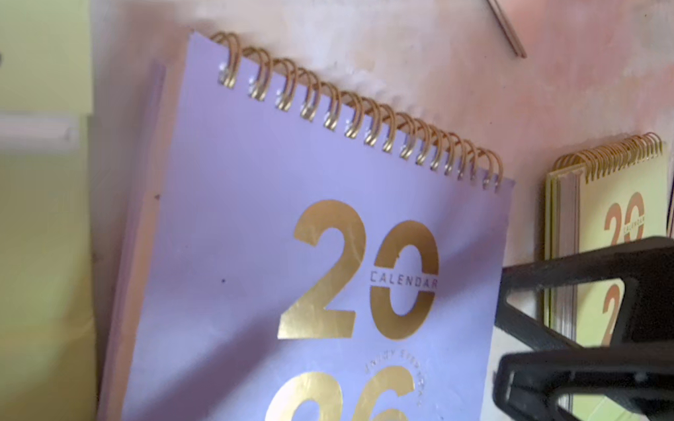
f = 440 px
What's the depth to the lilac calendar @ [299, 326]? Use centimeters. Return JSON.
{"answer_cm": 11.6}
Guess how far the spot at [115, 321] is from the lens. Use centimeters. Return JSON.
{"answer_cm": 9.5}
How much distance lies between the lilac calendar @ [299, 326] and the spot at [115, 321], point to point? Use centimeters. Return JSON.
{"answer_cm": 4.6}
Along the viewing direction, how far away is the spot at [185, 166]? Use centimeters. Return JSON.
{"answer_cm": 9.0}
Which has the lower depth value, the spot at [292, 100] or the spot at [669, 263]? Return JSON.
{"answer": "spot at [292, 100]"}
